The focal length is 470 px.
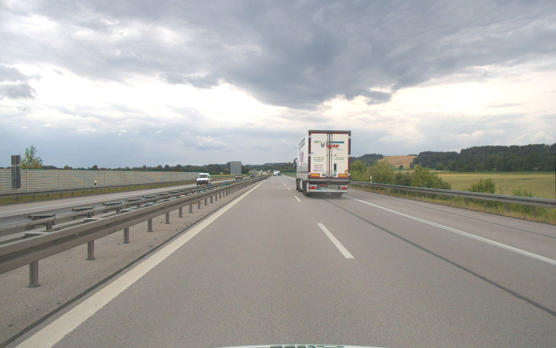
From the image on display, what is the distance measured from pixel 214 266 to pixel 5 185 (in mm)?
31103

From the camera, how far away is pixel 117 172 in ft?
177

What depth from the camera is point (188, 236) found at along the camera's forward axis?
1118 centimetres

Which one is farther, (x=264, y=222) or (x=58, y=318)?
(x=264, y=222)

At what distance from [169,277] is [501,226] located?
35.8ft

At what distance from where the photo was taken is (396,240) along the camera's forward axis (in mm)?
10737

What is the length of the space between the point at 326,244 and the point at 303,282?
140 inches

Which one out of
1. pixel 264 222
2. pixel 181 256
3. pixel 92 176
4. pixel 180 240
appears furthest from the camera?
pixel 92 176

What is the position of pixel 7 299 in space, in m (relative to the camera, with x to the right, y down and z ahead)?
(-3.32, 1.47, 5.63)

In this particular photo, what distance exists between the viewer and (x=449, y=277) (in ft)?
22.9

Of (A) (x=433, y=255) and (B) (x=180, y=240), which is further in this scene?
(B) (x=180, y=240)

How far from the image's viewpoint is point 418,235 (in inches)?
459

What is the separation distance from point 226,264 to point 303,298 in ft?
7.86

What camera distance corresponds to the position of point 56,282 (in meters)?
6.62

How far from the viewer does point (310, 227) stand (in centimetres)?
1321

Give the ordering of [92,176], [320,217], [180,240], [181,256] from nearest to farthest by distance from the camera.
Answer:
[181,256]
[180,240]
[320,217]
[92,176]

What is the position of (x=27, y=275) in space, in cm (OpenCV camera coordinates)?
(-382, 149, 700)

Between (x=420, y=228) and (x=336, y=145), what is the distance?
1450 centimetres

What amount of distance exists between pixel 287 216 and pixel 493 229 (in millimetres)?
6659

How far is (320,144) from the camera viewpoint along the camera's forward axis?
1082 inches

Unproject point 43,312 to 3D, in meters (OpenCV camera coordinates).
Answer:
(-2.60, 1.46, 5.07)

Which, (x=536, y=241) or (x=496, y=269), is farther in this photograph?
(x=536, y=241)

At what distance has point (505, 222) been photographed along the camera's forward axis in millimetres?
15041
